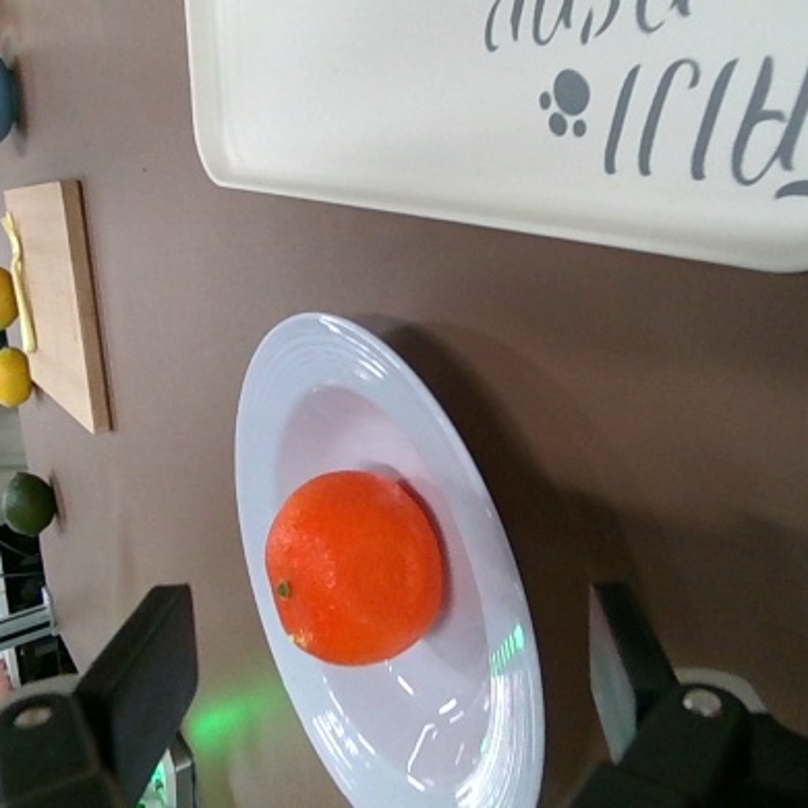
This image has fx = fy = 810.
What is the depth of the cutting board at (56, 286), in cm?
81.0
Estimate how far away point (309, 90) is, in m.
0.352
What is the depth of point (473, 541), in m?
0.256
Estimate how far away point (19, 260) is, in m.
0.939
